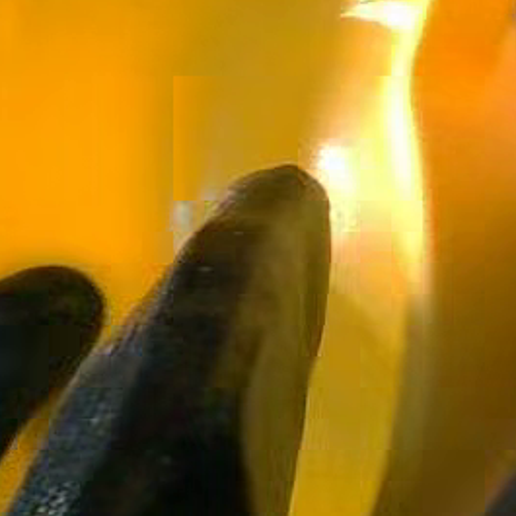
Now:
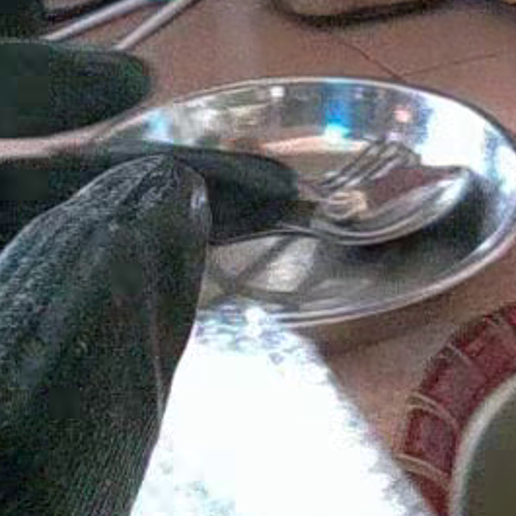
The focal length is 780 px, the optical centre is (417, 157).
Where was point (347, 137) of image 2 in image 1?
hidden
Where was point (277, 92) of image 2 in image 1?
hidden
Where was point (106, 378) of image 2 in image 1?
on the gripper
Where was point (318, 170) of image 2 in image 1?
hidden
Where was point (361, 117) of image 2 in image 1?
hidden
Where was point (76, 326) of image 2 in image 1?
on the gripper
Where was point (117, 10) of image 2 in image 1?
hidden
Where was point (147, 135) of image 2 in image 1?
hidden
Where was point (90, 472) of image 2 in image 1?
on the gripper
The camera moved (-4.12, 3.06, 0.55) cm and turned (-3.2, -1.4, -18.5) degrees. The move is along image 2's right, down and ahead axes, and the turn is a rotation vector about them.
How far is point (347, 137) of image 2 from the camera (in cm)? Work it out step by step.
Match in image 1: hidden, so can't triangulate
Estimated depth ≈ 31.9 cm
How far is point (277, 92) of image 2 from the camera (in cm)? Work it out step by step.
Match in image 1: hidden, so can't triangulate
Estimated depth ≈ 32.6 cm
